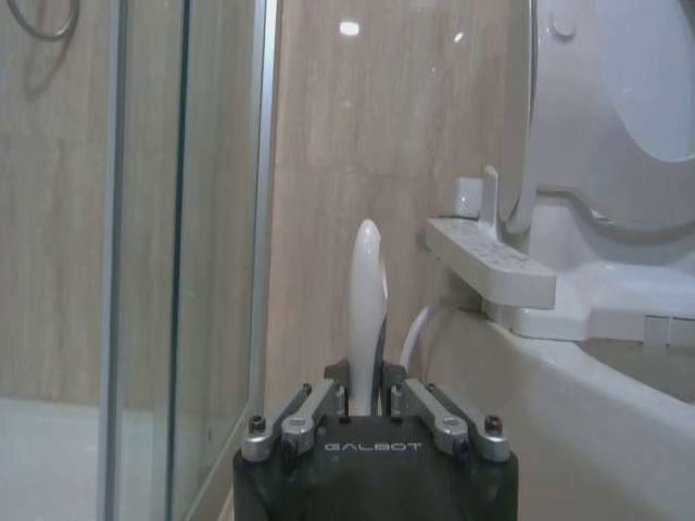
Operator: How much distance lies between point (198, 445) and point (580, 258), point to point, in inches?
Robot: ~23.8 in
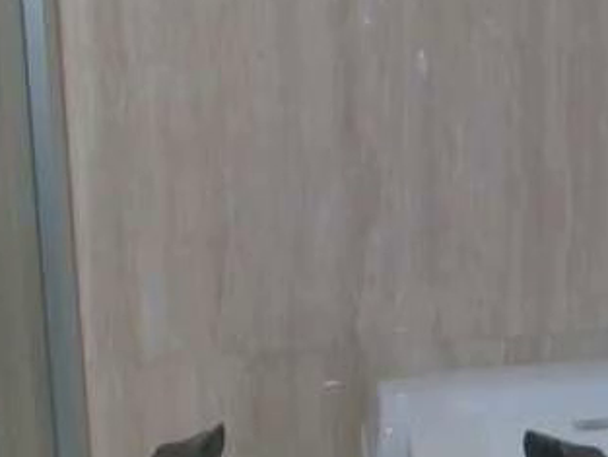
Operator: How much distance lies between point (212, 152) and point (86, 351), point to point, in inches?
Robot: ~9.8 in
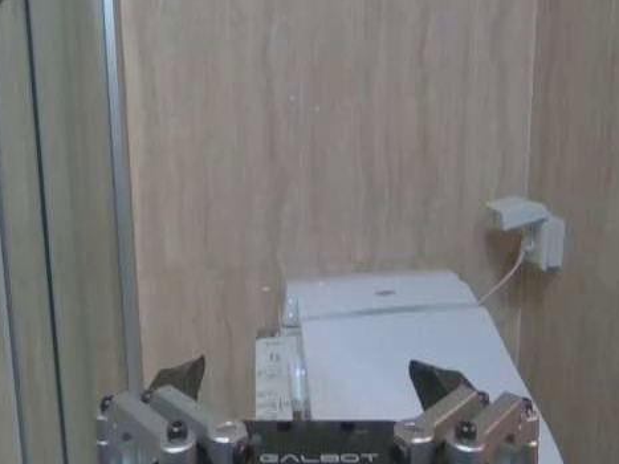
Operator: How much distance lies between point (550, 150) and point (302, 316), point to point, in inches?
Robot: ~29.5 in
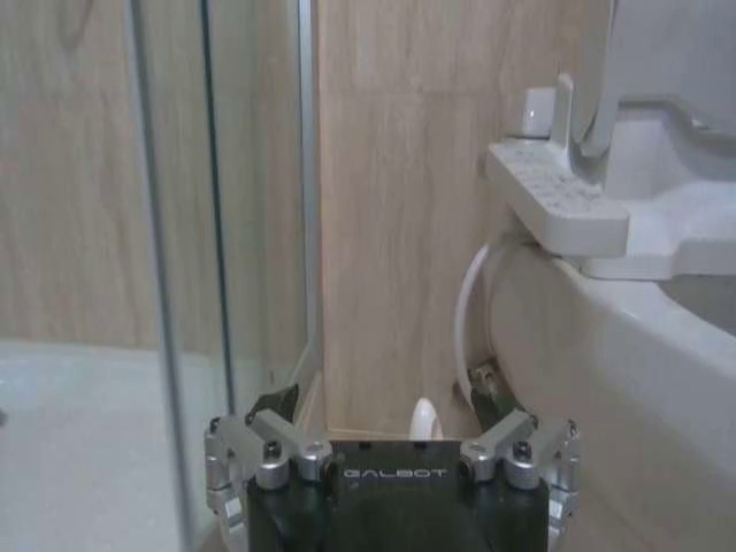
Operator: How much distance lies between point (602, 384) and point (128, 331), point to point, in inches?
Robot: ~36.0 in
